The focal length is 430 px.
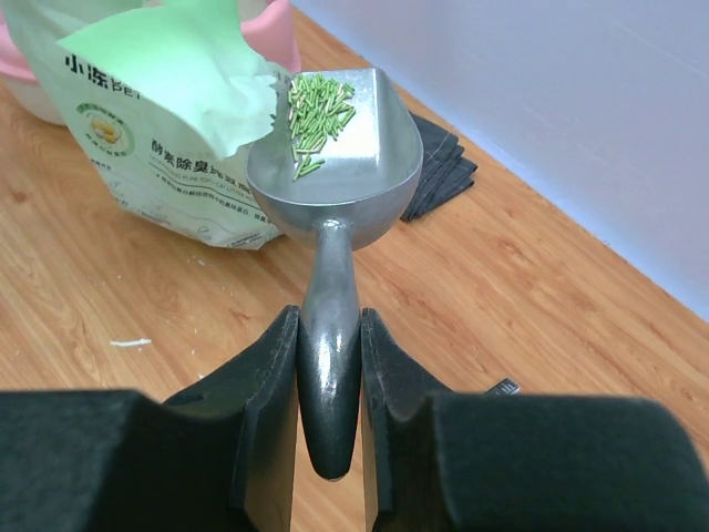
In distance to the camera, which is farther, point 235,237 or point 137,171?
point 235,237

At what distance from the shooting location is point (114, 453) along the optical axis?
3.2 centimetres

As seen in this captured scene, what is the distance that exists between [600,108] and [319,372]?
0.645 meters

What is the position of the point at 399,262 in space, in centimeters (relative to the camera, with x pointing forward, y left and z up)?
(52.7, -5.9, 0.1)

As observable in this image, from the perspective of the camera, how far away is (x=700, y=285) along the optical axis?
616 millimetres

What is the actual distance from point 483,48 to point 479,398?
0.741 m

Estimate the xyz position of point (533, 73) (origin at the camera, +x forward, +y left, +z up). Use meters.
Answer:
(0.630, -0.269, 0.280)

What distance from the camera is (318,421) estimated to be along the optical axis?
0.358 ft

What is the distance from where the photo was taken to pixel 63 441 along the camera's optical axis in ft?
0.104

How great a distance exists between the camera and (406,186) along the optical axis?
181mm

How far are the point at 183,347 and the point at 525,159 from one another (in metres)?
0.590

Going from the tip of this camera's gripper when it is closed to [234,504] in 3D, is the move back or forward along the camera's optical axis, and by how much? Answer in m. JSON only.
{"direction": "back", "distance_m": 0.089}

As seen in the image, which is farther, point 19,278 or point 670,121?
point 670,121

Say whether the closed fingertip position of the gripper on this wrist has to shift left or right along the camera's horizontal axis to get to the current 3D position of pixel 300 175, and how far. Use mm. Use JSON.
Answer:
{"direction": "left", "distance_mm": 20}

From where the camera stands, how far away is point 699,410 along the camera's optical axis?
51.7 cm

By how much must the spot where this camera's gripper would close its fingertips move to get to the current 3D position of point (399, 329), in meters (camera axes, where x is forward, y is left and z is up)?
(0.322, -0.059, -0.053)

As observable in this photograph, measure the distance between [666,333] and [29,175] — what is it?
80.9 centimetres

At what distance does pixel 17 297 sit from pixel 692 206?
0.795 m

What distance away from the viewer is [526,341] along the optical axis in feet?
1.666

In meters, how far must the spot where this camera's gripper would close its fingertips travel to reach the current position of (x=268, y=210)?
0.063

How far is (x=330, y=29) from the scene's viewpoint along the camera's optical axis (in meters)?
0.834

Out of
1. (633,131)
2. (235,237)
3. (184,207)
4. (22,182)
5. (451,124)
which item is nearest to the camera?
(184,207)

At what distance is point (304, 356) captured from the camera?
0.383 ft

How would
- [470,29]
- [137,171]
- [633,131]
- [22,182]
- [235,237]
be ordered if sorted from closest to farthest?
[137,171] → [235,237] → [22,182] → [633,131] → [470,29]

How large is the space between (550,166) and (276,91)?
570mm

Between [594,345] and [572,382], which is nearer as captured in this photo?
[572,382]

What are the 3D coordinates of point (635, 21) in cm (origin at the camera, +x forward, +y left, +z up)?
(52.4, -34.9, 29.7)
